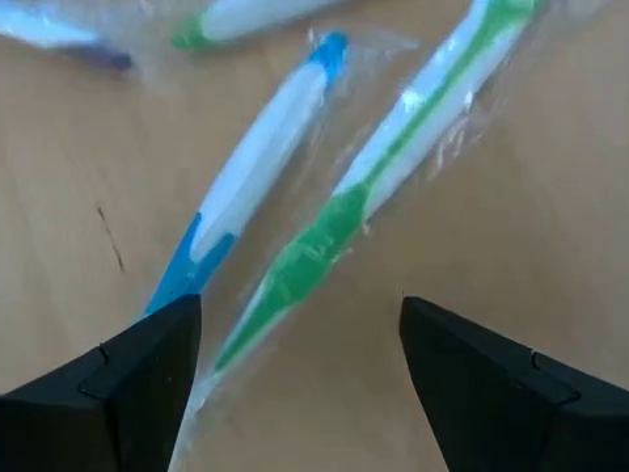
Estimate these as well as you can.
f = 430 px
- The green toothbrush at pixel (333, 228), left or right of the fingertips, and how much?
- 0.8 cm to the right.
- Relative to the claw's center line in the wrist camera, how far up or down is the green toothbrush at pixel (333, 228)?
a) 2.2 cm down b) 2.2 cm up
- b)
